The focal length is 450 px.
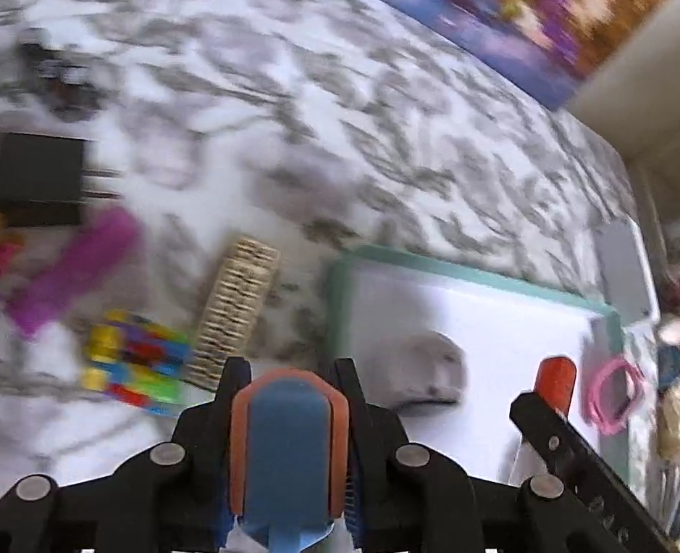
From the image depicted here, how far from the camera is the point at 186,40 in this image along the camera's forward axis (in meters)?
0.25

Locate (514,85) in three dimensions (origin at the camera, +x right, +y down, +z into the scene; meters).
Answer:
(0.206, -0.213, 0.450)

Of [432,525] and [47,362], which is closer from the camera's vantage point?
[432,525]

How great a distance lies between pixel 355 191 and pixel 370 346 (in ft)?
0.32

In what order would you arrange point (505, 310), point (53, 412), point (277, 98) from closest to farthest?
1. point (53, 412)
2. point (277, 98)
3. point (505, 310)

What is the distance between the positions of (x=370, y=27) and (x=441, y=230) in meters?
0.20

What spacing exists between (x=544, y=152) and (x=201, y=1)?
1.191 ft

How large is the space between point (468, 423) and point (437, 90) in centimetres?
27.3

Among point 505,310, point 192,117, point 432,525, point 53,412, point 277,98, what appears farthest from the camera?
point 505,310

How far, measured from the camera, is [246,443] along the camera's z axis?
8.0 cm

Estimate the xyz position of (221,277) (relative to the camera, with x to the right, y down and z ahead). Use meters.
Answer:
(-0.061, 0.001, 0.225)

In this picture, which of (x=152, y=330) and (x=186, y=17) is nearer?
(x=152, y=330)

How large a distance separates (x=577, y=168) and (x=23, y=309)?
536mm

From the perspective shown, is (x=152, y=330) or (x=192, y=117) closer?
(x=152, y=330)

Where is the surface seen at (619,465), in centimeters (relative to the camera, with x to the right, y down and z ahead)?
(25.5, 16.9, 31.5)

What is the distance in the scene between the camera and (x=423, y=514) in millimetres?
67

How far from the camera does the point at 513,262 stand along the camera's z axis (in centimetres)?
34.3

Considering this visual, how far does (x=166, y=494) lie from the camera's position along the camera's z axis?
0.227ft

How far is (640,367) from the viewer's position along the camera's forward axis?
0.41 metres

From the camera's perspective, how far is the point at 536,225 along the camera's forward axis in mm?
376

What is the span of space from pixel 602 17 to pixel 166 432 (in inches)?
20.93

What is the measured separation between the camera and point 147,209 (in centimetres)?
21.5

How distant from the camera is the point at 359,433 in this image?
0.09m
